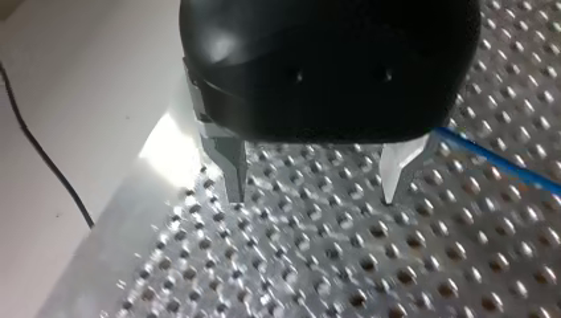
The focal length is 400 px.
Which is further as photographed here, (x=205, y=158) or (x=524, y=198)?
(x=205, y=158)

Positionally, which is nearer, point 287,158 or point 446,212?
point 446,212

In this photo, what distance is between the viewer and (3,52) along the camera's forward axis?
1.703m

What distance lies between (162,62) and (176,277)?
4.459 feet

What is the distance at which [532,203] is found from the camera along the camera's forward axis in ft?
0.694

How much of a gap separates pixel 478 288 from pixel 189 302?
6.18 inches

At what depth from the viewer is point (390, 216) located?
8.97 inches

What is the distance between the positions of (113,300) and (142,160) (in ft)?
0.337

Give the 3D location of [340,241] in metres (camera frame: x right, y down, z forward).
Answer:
(0.032, 0.040, 0.229)

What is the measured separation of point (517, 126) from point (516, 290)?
0.320ft

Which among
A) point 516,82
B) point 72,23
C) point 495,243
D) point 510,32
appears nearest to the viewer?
point 495,243

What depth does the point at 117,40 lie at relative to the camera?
1596mm

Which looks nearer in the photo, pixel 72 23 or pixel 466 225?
pixel 466 225

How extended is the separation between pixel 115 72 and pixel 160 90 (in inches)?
9.49

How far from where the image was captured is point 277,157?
0.272m

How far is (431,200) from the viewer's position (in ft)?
0.744

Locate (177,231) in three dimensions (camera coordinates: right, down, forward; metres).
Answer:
(-0.070, 0.039, 0.265)

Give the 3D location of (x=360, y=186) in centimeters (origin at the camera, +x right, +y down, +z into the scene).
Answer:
(4.6, 0.9, 24.3)

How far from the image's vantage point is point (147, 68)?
1471mm

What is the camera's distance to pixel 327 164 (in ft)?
0.844

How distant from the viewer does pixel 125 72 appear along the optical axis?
1.486m

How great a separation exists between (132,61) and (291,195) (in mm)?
1442

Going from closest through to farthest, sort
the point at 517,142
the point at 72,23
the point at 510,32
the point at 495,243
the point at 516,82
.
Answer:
the point at 495,243, the point at 517,142, the point at 516,82, the point at 510,32, the point at 72,23
